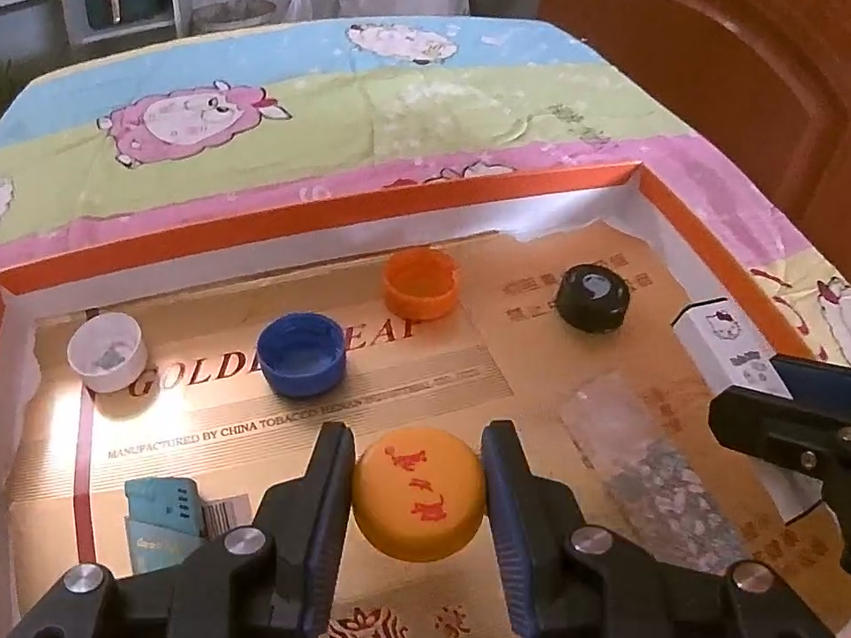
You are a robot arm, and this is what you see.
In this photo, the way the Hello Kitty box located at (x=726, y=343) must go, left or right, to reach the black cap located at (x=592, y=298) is left.
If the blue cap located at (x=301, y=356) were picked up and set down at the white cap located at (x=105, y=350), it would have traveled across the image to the left.
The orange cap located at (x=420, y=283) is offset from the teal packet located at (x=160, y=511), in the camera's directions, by 7.3 centimeters to the right, 6.5 centimeters up and 8.4 centimeters forward.
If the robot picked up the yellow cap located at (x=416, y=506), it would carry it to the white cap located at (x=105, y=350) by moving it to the left in the frame.
